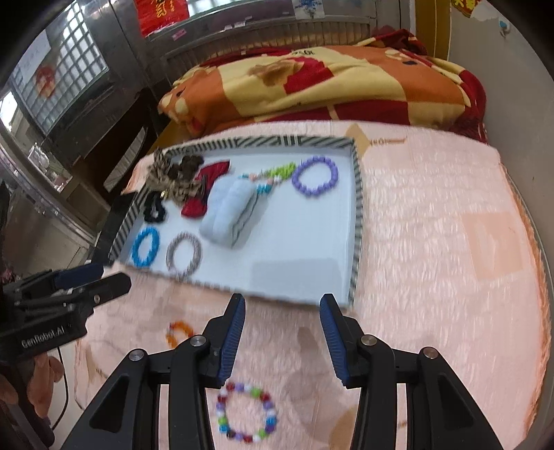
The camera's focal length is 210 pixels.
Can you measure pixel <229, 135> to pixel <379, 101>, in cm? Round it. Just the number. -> 26
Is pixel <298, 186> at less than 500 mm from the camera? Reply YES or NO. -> YES.
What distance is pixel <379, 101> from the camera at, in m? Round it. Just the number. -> 0.26
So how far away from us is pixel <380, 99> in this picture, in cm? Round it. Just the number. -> 26
